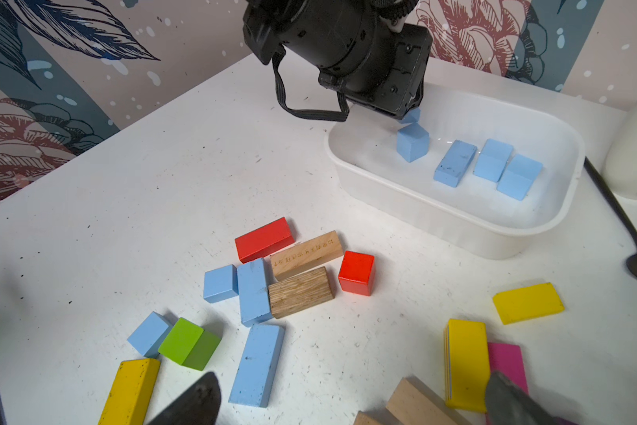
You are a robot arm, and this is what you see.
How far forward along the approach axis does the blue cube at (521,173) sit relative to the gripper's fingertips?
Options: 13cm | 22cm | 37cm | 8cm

22cm

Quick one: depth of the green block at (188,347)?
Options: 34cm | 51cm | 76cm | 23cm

23cm

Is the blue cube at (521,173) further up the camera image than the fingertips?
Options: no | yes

yes

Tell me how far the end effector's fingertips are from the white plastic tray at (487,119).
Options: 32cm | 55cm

32cm

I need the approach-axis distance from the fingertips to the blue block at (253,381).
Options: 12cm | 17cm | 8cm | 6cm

8cm

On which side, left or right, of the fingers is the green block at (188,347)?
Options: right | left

left

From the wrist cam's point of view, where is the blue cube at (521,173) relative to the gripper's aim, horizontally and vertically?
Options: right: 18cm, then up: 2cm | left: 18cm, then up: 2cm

right: 18cm, then up: 2cm

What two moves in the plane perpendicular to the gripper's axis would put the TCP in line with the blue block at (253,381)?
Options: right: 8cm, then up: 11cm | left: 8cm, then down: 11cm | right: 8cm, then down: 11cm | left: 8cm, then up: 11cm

left: 8cm, then down: 11cm

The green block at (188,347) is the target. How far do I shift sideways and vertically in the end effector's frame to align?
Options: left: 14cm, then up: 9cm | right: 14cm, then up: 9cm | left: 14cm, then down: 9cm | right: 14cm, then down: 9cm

left: 14cm, then down: 9cm

